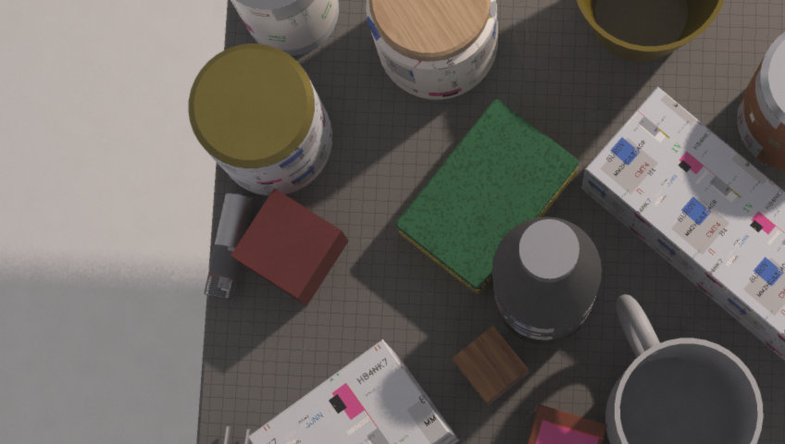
The sponge at column 486, row 193 sits 113cm from the camera.
The can at column 260, row 118 sits 107cm from the camera.
The mug at column 680, row 390 sits 114cm from the camera.
The point at column 631, row 60 sits 117cm from the camera.
The point at column 694, row 171 sits 109cm from the camera.
